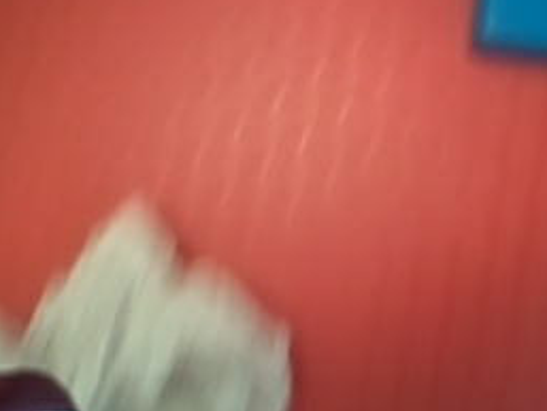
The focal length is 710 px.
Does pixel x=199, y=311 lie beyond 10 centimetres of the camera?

yes

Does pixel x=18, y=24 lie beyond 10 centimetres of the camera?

yes

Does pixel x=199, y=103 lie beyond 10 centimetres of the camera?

yes

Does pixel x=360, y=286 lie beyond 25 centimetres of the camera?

no

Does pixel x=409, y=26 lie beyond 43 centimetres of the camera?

no

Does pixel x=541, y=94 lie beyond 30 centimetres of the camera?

no

